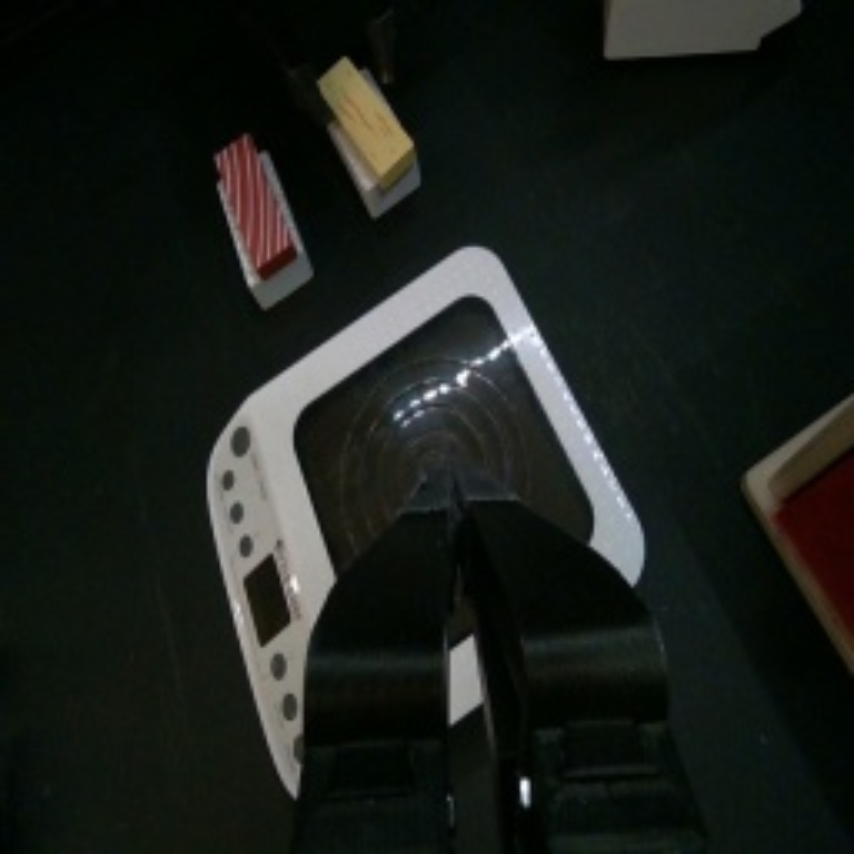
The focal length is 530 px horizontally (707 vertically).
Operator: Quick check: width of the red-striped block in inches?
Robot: 1.1 in
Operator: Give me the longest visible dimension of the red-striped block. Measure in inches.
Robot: 3.2 in
